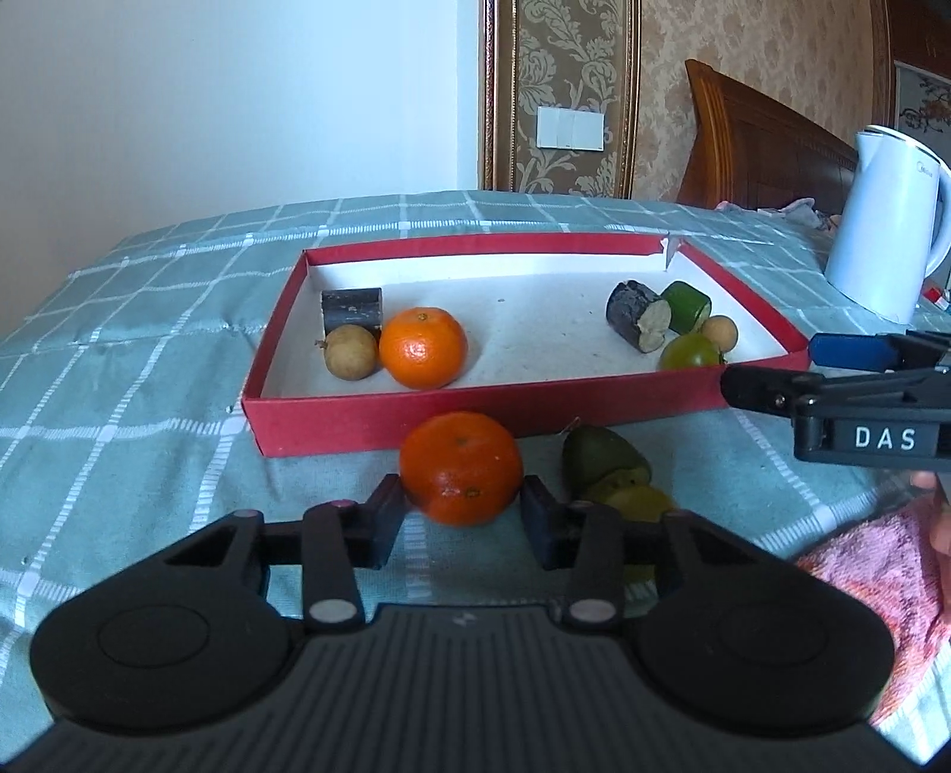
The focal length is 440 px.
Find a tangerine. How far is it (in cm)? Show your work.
Location: (424, 348)
Opposite edges: (378, 348), (468, 348)
Size in pixels = 468 − 378 = 90 px
True size ≈ 4.3 cm
Depth = focal length × true size ÷ size in pixels = 440 × 4.3 ÷ 90 = 21.0 cm
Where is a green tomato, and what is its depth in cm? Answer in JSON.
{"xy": [689, 351], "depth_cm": 20.9}
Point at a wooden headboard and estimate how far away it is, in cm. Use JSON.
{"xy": [767, 148], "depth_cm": 99.0}
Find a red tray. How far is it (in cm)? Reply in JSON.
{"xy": [342, 422], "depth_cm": 17.2}
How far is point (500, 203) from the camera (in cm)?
55.3
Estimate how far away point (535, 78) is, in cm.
71.6
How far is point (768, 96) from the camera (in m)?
1.010
